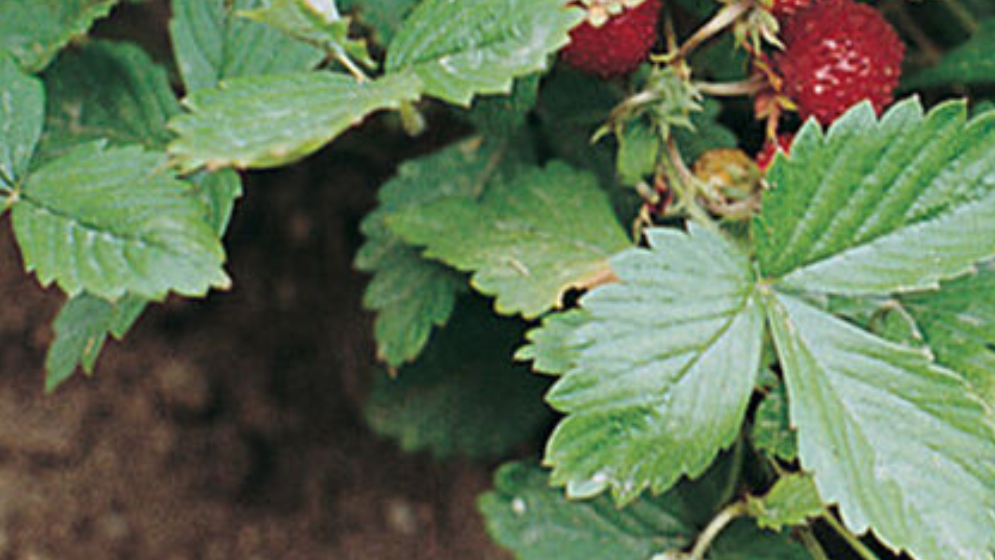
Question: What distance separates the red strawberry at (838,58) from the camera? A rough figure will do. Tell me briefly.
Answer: I'd say 13 inches.

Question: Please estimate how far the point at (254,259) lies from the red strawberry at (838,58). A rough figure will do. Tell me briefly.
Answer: Looks like 4 inches.

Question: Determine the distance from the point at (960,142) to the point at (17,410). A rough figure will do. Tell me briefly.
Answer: Best guess: 6 inches.

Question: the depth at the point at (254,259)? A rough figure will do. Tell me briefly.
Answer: 15 inches, roughly.

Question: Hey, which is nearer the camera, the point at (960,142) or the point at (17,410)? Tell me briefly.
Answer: The point at (960,142), by the look of it.

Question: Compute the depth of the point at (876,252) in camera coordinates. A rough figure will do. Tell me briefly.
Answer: Somewhere near 12 inches.

